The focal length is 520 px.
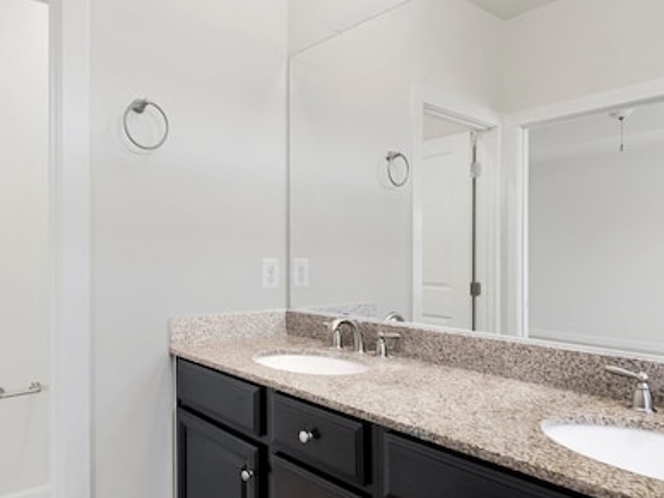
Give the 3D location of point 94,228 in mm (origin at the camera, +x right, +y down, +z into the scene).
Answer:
(-762, -66, 1561)

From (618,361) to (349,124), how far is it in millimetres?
1208

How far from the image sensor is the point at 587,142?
1451mm

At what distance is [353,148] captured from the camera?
2.07 meters

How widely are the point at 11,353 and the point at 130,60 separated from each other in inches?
58.3

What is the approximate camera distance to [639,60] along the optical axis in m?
1.34

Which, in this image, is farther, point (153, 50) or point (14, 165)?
point (14, 165)

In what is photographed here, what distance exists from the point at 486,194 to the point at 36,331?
2.03 meters

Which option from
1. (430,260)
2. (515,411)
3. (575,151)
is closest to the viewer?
(515,411)

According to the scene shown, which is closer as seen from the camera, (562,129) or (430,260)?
(562,129)

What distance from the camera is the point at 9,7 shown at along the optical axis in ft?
7.16

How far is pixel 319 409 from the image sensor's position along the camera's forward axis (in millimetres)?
1252

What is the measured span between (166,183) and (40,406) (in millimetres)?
1397

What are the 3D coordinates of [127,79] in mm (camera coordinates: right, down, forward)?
(-688, -569, 1648)

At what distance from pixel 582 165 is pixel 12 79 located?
2.30 meters

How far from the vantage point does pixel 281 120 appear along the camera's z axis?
83.3 inches

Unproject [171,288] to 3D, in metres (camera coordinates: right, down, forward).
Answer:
(-0.57, 0.14, 1.76)

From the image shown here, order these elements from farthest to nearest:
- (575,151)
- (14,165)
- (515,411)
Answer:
(14,165) > (575,151) > (515,411)

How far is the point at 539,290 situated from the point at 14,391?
220cm

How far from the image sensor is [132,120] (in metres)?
1.65

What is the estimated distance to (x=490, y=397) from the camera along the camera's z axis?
1.29 meters

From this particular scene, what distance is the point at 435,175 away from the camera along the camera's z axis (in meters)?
1.81

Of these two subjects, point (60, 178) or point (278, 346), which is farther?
point (278, 346)
